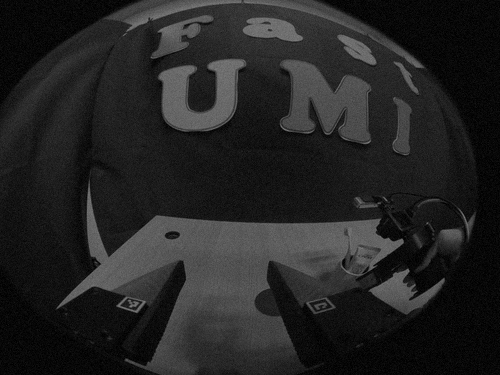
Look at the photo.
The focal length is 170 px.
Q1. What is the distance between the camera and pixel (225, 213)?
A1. 65 cm

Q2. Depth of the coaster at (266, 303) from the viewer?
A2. 29 cm

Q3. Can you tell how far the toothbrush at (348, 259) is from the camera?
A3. 29 cm

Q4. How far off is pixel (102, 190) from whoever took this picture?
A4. 49 cm

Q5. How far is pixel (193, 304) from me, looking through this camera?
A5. 26 cm

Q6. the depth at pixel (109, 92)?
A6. 38 cm

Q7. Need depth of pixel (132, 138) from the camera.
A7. 50 cm

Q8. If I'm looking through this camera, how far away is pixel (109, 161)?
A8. 48 cm

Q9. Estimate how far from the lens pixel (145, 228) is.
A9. 54 cm

